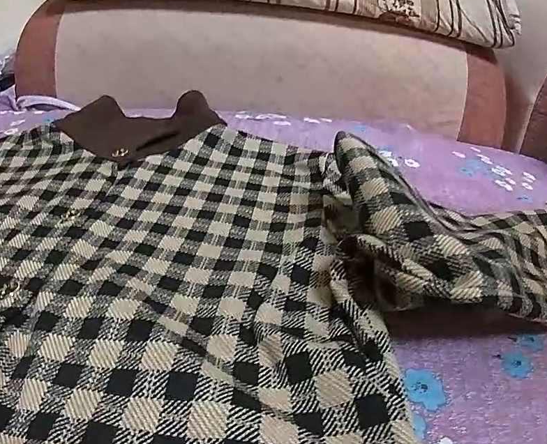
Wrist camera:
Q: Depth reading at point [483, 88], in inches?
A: 24.1 inches
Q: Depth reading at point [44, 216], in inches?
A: 11.1 inches
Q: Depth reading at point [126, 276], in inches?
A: 8.9 inches
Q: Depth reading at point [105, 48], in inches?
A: 22.3 inches
